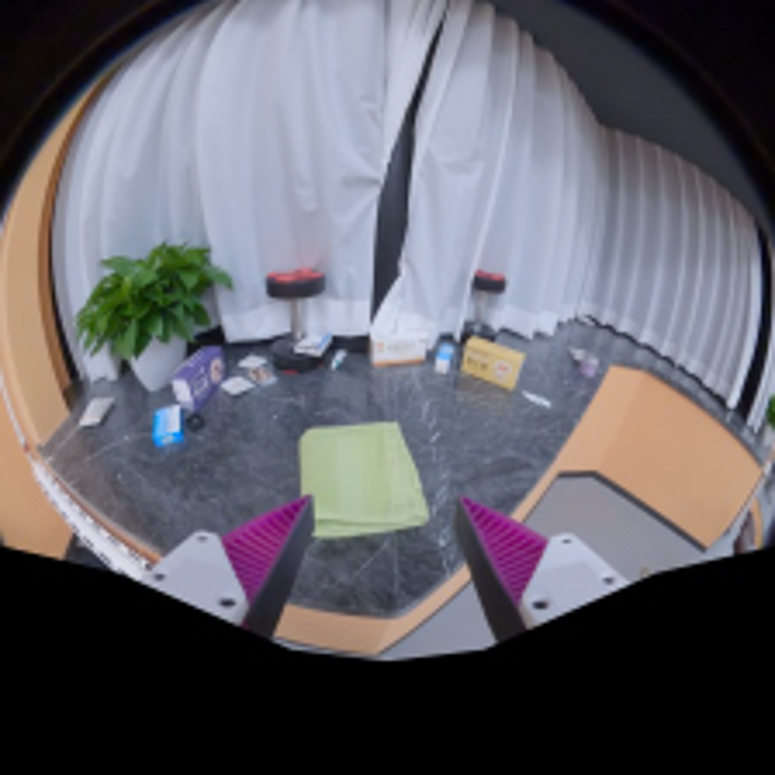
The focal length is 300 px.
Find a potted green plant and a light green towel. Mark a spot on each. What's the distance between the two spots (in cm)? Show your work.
Potted green plant: at (150, 309), depth ≈ 51.6 cm
Light green towel: at (361, 479), depth ≈ 49.0 cm
Difference in the image plane ≈ 60.3 cm
Depth difference = 51.6 - 49.0 = 2.6 cm
Distance = √(difference in the image plane² + depth difference²) = √(60.3² + 2.6²) = 60.4 cm
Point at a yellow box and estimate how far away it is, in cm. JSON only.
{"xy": [496, 365], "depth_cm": 83.2}
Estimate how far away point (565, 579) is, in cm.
7.0
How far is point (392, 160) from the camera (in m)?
0.65
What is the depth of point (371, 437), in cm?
55.9
